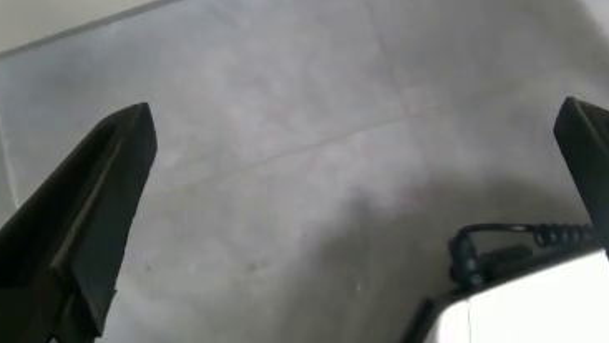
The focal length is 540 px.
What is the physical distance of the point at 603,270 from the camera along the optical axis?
1.529ft

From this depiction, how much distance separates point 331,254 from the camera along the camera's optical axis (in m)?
0.72

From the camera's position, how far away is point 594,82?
2.379ft

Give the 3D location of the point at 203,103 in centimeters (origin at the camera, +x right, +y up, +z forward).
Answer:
(-14.1, 9.5, 75.6)

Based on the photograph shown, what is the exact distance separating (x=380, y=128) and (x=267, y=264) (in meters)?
0.24

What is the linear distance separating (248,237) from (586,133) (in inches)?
25.30

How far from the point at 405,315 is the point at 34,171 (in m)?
0.53

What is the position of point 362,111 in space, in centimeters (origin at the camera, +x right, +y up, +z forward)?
(7.9, 8.3, 74.4)

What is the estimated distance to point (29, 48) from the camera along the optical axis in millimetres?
773

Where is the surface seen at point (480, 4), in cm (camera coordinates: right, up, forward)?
(25.0, 23.9, 75.6)

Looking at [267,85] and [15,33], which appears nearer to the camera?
[15,33]

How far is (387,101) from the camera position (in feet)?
2.44

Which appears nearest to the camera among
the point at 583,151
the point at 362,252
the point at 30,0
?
the point at 583,151

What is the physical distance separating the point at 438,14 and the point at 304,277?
41.0cm

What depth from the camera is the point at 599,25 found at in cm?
73.9

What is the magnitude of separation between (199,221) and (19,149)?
27.1cm

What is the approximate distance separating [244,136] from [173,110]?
107mm

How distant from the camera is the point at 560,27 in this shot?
743mm

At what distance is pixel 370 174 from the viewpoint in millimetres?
728

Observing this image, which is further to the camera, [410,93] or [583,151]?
[410,93]

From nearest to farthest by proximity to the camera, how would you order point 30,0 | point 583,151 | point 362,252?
point 583,151
point 30,0
point 362,252

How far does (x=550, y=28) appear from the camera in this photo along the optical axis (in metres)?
0.74
